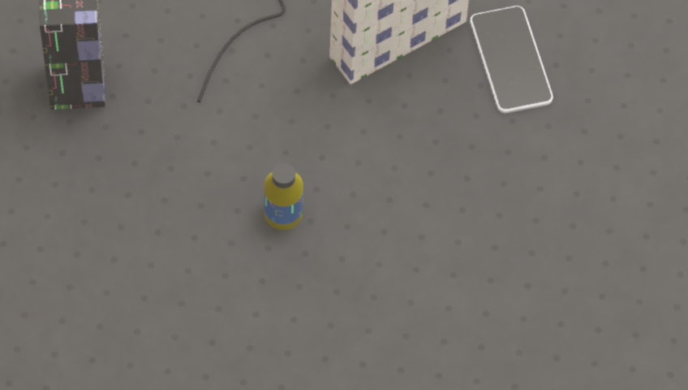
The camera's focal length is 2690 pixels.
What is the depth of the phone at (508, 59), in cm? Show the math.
True size ~ 7.8 cm
Endpoints: (484, 68), (537, 50)
Size in the image = sqrt((537 - 484)**2 + (68 - 50)**2) = 56 px
Depth = focal length * true size / size in the image = 2690 * 7.8 / 56 = 374.7 cm
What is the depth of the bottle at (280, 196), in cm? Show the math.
True size ~ 4.9 cm
Endpoints: (264, 196), (302, 196)
Size in the image = 302 - 264 = 38 px
Depth = focal length * true size / size in the image = 2690 * 4.9 / 38 = 346.9 cm
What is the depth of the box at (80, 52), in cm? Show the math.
True size ~ 7.6 cm
Endpoints: (44, 56), (102, 50)
Size in the image = sqrt((102 - 44)**2 + (56 - 50)**2) = 58 px
Depth = focal length * true size / size in the image = 2690 * 7.6 / 58 = 352.5 cm
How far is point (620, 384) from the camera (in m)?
3.421
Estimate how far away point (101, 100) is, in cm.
358.5
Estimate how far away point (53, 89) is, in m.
3.554
